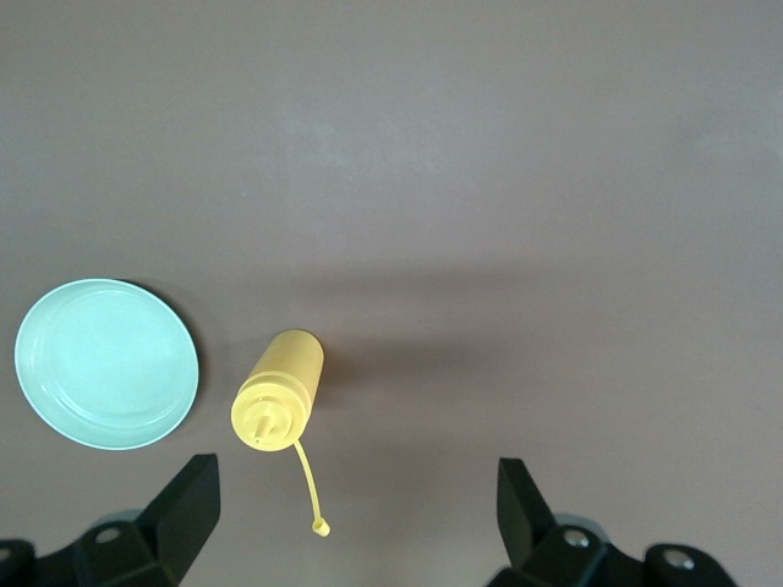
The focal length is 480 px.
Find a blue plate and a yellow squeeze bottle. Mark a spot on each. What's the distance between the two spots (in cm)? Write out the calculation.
Blue plate: at (107, 361), depth ≈ 53.7 cm
Yellow squeeze bottle: at (273, 404), depth ≈ 38.2 cm
Difference in the image plane ≈ 23.1 cm
Depth difference = 53.7 - 38.2 = 15.5 cm
Distance = √(difference in the image plane² + depth difference²) = √(23.1² + 15.5²) = 27.8 cm
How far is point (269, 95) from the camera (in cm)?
49.1
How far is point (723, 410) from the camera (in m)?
0.58
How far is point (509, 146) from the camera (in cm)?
50.7
